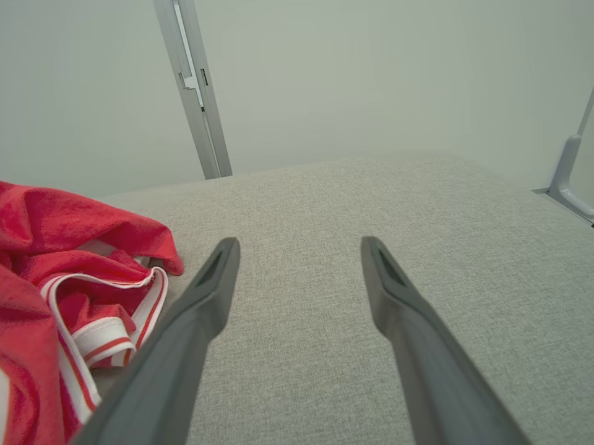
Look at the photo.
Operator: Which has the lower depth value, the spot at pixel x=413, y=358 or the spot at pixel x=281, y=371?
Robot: The spot at pixel x=413, y=358
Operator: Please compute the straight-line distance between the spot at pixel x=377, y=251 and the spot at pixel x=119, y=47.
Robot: About 68.1 cm
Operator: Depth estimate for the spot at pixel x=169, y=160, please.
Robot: About 69.4 cm
